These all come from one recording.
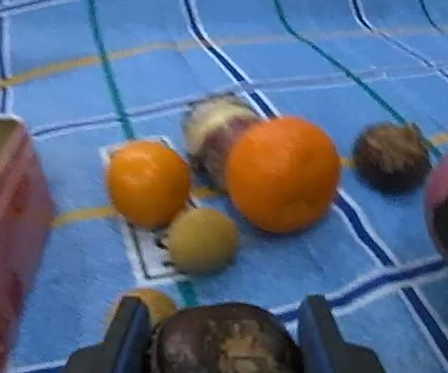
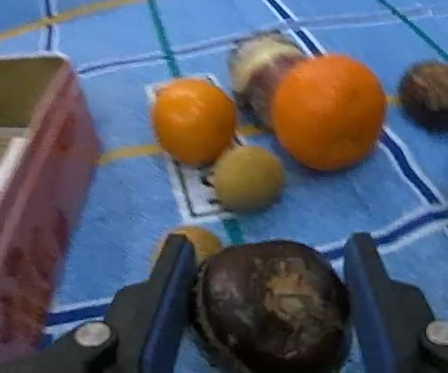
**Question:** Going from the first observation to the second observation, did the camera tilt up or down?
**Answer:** down

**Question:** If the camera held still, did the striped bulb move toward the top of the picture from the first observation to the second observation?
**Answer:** yes

